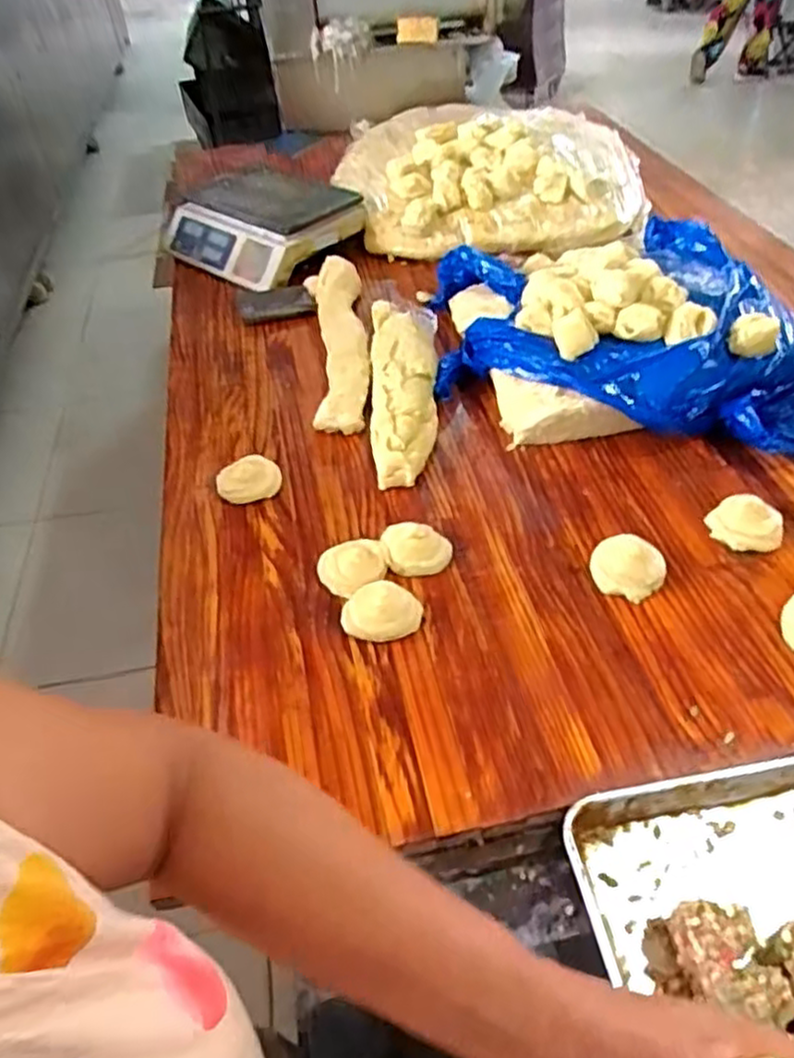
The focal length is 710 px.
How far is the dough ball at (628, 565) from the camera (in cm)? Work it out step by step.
Edge pixels: (588, 568), (667, 568)
True size ≈ 9.1 cm
Apparent size = 667 − 588 = 79 px
Distance from the camera = focal length × true size / apparent size = 710 × 9.1 / 79 = 81.8 cm
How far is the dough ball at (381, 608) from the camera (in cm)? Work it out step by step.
Edge pixels: (341, 611), (423, 611)
True size ≈ 9.3 cm
Apparent size = 423 − 341 = 82 px
Distance from the camera = focal length × true size / apparent size = 710 × 9.3 / 82 = 80.5 cm
